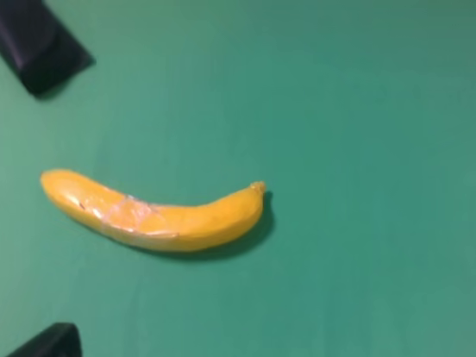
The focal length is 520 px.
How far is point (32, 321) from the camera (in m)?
0.389
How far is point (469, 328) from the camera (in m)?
0.384
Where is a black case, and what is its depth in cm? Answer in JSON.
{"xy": [40, 51], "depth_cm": 48.4}
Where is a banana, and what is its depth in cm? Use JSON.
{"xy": [138, 223], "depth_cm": 39.6}
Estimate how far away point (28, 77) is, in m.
0.484
